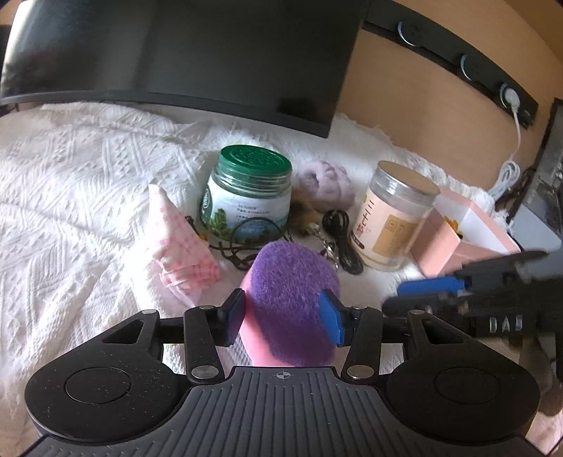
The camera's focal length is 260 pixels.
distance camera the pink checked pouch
17.8cm
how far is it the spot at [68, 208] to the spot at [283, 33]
34.3cm
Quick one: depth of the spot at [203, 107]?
33.8cm
